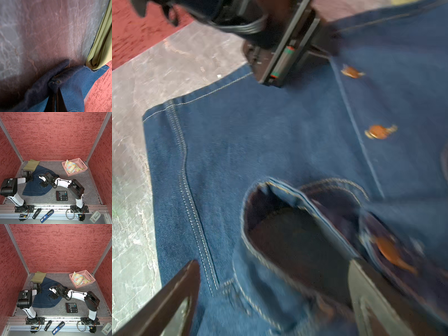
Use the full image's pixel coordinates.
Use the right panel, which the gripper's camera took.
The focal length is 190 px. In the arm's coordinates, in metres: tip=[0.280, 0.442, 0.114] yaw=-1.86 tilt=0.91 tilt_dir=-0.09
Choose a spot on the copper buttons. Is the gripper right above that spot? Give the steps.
Copper buttons: at (379, 132)
Going straight down, the gripper lands at: (295, 265)
Offset right in the image ~ 0.091 m
Offset up in the image ~ 0.113 m
Image right, in the arm's axes = (cos(yaw), sin(yaw)) = (cos(-1.86), sin(-1.86)) = (-0.285, -0.958)
Image up, in the arm's axes = (-sin(yaw), cos(yaw)) = (0.958, -0.285)
Move = offset right * image right + offset up * image up = 0.091 * (-0.285, -0.958) + 0.113 * (0.958, -0.285) = (0.082, -0.119) m
New position = tip + move = (0.280, 0.442) + (0.082, -0.119) = (0.362, 0.323) m
Length of the move = sqrt(0.082**2 + (-0.119)**2) = 0.145 m
Lined up (within 0.02 m)? 0.145 >= 0.02, so no
